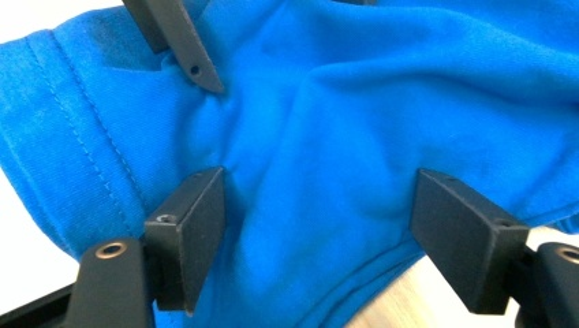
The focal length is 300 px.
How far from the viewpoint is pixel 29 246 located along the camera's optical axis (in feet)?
0.338

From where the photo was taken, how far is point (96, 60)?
0.071 m

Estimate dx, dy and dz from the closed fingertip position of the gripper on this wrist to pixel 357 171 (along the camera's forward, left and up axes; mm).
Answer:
(-23, -12, 4)

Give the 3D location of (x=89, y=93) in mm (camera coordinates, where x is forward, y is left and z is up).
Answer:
(68, 46, 16)

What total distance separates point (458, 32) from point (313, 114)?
0.159ft

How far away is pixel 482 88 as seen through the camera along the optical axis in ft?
0.290

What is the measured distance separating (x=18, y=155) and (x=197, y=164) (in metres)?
0.038

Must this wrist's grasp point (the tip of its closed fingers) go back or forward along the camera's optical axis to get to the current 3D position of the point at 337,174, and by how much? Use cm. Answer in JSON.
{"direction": "back", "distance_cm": 2.4}

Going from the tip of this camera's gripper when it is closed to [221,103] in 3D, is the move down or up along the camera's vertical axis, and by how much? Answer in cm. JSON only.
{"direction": "up", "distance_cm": 2.5}

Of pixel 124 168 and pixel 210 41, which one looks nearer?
pixel 124 168

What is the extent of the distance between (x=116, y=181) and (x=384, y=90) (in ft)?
0.252

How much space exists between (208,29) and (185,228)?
0.061 meters

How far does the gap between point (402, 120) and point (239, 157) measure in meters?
0.050

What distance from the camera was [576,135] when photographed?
0.296 ft

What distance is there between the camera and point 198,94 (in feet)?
0.278

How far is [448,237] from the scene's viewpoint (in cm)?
7.3

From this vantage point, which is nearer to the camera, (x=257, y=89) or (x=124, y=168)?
(x=124, y=168)

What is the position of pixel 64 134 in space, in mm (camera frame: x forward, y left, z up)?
(65, 50, 7)

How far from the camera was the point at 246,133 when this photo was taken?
8.9 cm

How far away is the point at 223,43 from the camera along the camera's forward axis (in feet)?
0.300

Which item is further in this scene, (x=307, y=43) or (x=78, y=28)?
(x=307, y=43)

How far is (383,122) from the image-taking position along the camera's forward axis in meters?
0.090

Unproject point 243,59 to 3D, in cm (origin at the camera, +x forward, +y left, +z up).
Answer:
(9.3, 1.4, 3.3)

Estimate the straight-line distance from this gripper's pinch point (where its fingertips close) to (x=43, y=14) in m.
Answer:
0.144

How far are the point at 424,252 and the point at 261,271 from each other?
1.91 inches
